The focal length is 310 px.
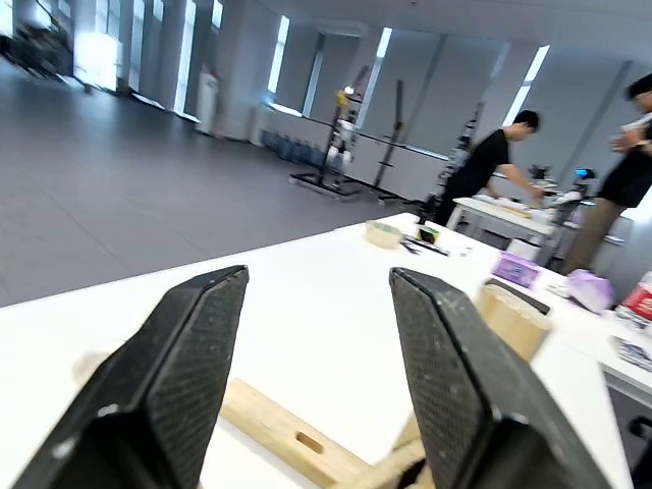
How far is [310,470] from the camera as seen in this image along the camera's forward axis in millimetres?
278

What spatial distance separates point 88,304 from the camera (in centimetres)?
38.5

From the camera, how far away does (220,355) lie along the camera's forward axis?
0.08 m

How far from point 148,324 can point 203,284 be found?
0.054ft

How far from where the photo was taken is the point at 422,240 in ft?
3.72

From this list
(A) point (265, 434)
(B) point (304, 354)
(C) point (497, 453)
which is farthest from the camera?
(B) point (304, 354)

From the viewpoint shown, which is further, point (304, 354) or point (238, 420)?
point (304, 354)

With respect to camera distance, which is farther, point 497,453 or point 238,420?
point 238,420

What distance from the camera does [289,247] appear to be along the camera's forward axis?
725 millimetres

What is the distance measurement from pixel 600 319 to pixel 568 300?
104 millimetres

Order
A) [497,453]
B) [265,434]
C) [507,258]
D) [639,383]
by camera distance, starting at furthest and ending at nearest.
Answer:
1. [507,258]
2. [639,383]
3. [265,434]
4. [497,453]

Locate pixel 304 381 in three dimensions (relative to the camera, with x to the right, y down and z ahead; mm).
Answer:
(-28, 151, 385)

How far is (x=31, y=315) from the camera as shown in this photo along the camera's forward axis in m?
0.34

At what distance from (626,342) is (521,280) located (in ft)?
1.00

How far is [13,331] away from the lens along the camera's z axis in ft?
1.05

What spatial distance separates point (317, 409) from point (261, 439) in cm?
8.3

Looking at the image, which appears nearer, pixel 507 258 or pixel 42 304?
pixel 42 304

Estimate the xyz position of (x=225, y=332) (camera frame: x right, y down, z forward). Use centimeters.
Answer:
(-2.7, 1.9, 8.2)

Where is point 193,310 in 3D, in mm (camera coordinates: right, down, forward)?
(-29, 11, 67)

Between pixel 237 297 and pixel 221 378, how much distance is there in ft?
0.08

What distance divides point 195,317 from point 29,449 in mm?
300

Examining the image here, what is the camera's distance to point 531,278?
3.370 ft

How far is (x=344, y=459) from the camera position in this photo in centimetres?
29.4
